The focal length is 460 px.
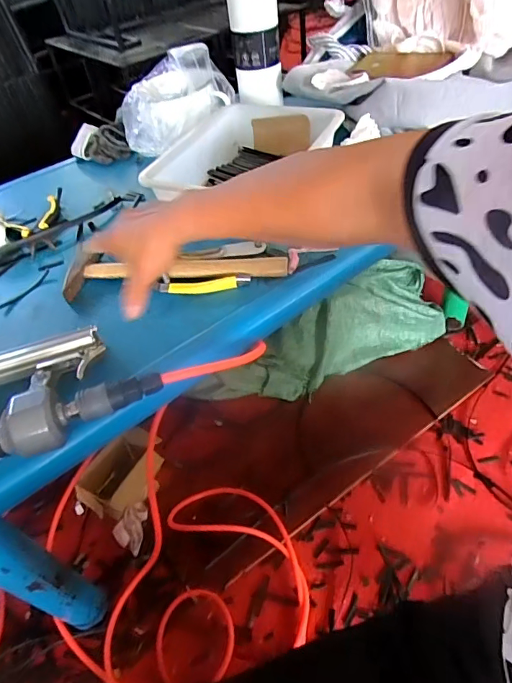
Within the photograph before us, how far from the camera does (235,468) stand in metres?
0.884

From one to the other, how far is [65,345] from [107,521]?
0.539 metres

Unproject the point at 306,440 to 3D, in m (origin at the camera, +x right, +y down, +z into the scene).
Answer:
(0.098, 0.190, 0.891)

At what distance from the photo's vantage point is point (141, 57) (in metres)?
1.403

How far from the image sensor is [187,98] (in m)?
0.761

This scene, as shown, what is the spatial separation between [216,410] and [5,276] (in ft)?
1.654

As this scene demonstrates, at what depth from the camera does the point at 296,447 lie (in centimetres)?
88.3

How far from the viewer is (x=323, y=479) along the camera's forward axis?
0.862 m

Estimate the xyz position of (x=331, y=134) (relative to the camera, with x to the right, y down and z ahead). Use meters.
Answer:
(0.111, -0.305, 0.661)

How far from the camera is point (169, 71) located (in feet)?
2.682

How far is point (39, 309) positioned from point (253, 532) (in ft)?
1.576

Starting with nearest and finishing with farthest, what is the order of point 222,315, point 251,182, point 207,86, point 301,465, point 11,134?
point 251,182
point 222,315
point 207,86
point 301,465
point 11,134

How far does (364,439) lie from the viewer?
0.903 metres

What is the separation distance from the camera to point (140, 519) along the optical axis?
0.852 meters

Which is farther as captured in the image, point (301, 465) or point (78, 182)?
point (301, 465)

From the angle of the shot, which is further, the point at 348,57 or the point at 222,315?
the point at 348,57

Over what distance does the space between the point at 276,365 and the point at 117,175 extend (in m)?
0.473

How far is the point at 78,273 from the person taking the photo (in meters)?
0.559

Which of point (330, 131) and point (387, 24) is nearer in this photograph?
point (330, 131)

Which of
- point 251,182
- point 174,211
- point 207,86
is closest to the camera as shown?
point 251,182

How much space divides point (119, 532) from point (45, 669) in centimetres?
21.3

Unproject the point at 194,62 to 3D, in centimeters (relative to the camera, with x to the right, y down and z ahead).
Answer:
(-10.9, -49.3, 79.0)

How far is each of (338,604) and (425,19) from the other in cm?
96.2
